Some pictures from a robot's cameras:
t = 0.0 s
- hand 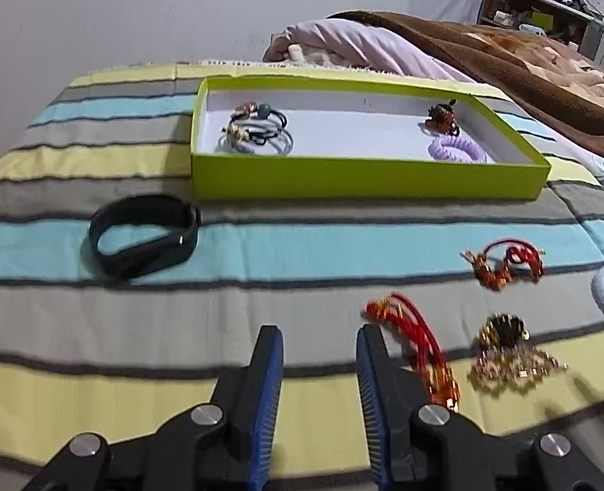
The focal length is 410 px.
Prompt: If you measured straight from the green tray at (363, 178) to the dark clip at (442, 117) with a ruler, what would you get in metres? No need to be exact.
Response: Roughly 0.17 m.

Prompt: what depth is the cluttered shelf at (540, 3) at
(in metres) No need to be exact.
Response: Roughly 1.83 m.

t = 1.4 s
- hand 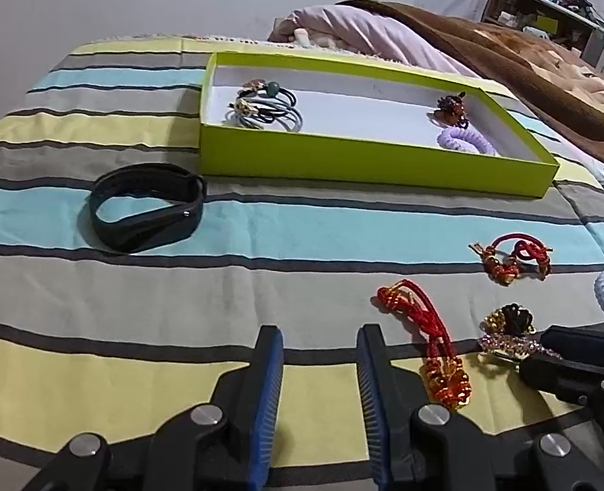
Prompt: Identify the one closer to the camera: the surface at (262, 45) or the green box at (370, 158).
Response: The green box at (370, 158).

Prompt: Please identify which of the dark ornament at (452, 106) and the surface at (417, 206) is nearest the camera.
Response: The surface at (417, 206).

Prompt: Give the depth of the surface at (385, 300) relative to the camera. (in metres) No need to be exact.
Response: Roughly 0.19 m.

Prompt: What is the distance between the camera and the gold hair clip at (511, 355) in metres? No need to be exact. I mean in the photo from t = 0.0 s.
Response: Roughly 0.18 m.

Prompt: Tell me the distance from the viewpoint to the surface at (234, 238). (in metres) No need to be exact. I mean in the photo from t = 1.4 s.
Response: Roughly 0.21 m.

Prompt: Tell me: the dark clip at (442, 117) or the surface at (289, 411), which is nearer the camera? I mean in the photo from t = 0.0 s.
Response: The surface at (289, 411).

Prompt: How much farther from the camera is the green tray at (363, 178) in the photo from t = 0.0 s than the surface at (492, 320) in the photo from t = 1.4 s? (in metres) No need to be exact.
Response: 0.06 m.

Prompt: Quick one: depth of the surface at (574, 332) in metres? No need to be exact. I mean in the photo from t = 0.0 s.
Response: Roughly 0.20 m.

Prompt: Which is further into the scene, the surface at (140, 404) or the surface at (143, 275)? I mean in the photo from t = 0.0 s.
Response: The surface at (143, 275).

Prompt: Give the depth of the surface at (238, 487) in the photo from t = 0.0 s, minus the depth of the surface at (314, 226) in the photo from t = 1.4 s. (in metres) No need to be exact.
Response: -0.16 m.

